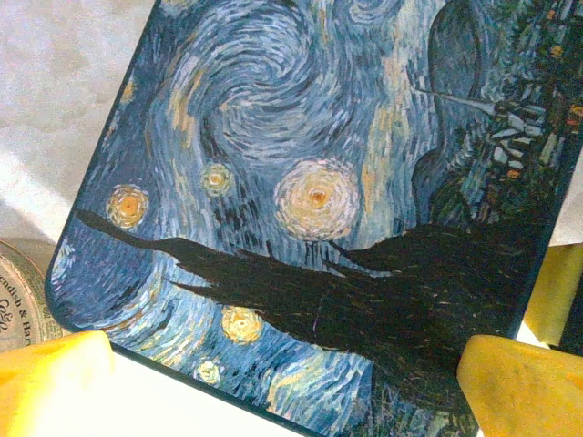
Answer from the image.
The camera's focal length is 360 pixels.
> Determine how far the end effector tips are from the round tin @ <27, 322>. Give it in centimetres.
11.6 cm away.
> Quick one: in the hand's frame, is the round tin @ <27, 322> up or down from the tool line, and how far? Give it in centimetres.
It's 2.7 cm down in the gripper's frame.
